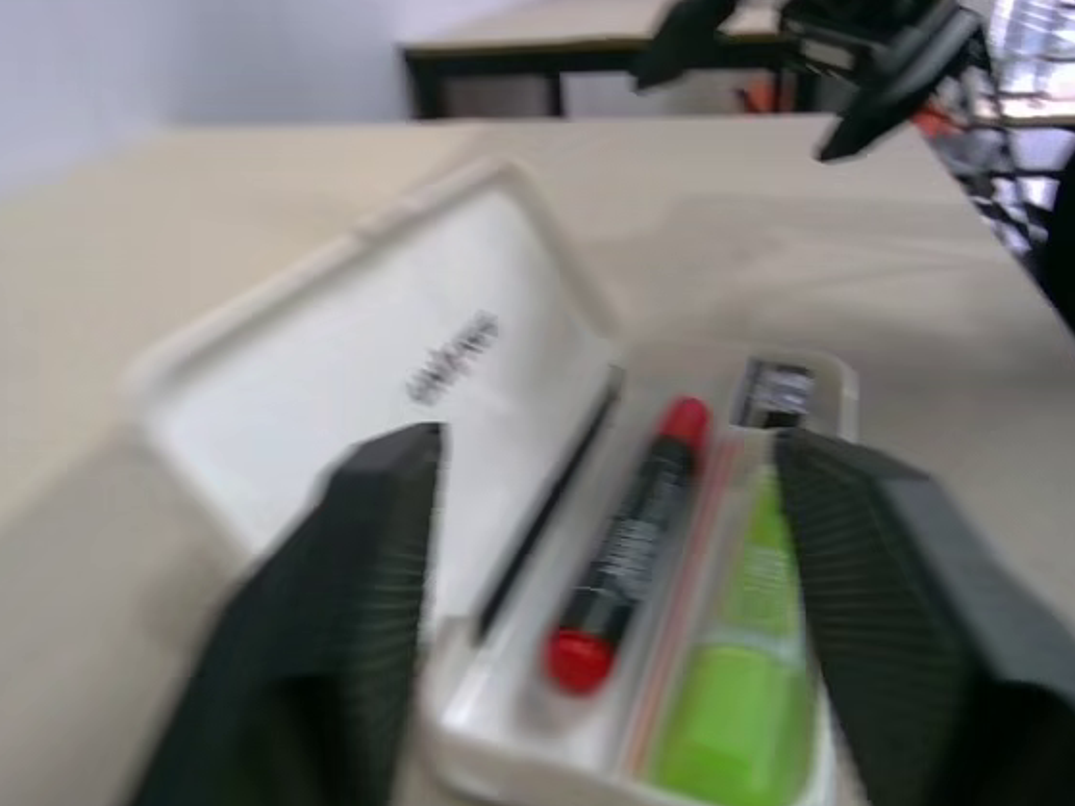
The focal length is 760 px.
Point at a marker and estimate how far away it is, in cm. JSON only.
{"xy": [600, 610], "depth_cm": 18.5}
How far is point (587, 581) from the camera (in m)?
0.193
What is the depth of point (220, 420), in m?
0.162
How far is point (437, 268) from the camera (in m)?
0.239
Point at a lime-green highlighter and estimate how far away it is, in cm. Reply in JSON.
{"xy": [733, 747], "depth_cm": 15.2}
